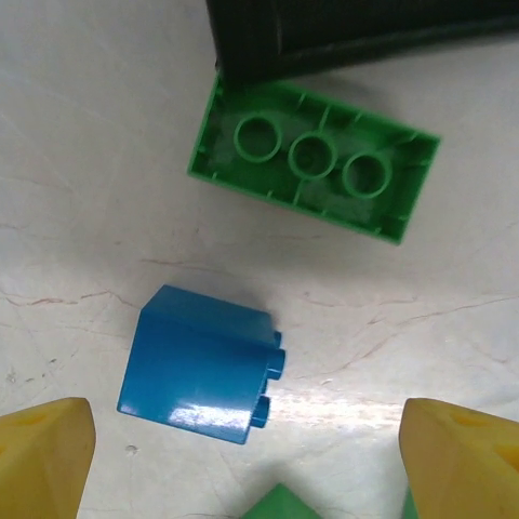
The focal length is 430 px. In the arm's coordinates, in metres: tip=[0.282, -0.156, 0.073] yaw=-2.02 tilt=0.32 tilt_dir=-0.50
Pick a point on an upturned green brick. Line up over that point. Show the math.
Upturned green brick: pixel (315, 162)
Where the gripper would land: (244, 375)
Offset right in the picture ~ 0.020 m
Offset up in the picture ~ 0.060 m
Picture right, in the arm's axes = (cos(yaw), sin(yaw)) = (cos(-2.02), sin(-2.02)) = (-0.434, -0.901)
Picture up, in the arm's axes = (-sin(yaw), cos(yaw)) = (0.901, -0.434)
Move = offset right * picture right + offset up * picture up = 0.020 * (-0.434, -0.901) + 0.060 * (0.901, -0.434) = (0.045, -0.044) m
New position = tip + move = (0.282, -0.156) + (0.045, -0.044) = (0.327, -0.200) m
Length of the move = sqrt(0.045**2 + (-0.044)**2) = 0.063 m
Lined up already (within 0.02 m)? 0.063 >= 0.02, so no
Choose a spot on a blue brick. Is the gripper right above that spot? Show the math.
Blue brick: pixel (201, 368)
Where the gripper would land: (244, 375)
Offset right in the picture ~ -0.012 m
Offset up in the picture ~ 0.003 m
Picture right, in the arm's axes = (cos(yaw), sin(yaw)) = (cos(-2.02), sin(-2.02)) = (-0.434, -0.901)
Picture up, in the arm's axes = (-sin(yaw), cos(yaw)) = (0.901, -0.434)
Move = offset right * picture right + offset up * picture up = -0.012 * (-0.434, -0.901) + 0.003 * (0.901, -0.434) = (0.008, 0.010) m
New position = tip + move = (0.282, -0.156) + (0.008, 0.010) = (0.290, -0.146) m
Length of the move = sqrt(0.008**2 + 0.010**2) = 0.013 m
Lined up (within 0.02 m)? 0.013 < 0.02, so yes
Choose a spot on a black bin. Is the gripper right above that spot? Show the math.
Black bin: pixel (390, 32)
Where the gripper would land: (244, 375)
Offset right in the picture ~ 0.035 m
Offset up in the picture ~ 0.088 m
Picture right, in the arm's axes = (cos(yaw), sin(yaw)) = (cos(-2.02), sin(-2.02)) = (-0.434, -0.901)
Picture up, in the arm's axes = (-sin(yaw), cos(yaw)) = (0.901, -0.434)
Move = offset right * picture right + offset up * picture up = 0.035 * (-0.434, -0.901) + 0.088 * (0.901, -0.434) = (0.064, -0.070) m
New position = tip + move = (0.282, -0.156) + (0.064, -0.070) = (0.346, -0.226) m
Length of the move = sqrt(0.064**2 + (-0.070)**2) = 0.095 m
Lined up (within 0.02 m)? 0.095 >= 0.02, so no
